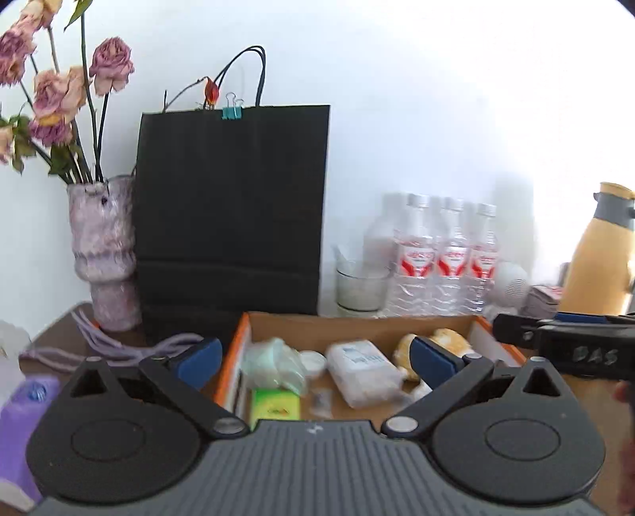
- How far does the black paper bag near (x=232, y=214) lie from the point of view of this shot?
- 13.4 inches
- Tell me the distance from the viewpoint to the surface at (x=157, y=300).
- 14.5 inches
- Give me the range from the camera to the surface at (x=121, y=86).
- 9.8 inches
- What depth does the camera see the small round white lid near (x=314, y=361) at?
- 14.1 inches
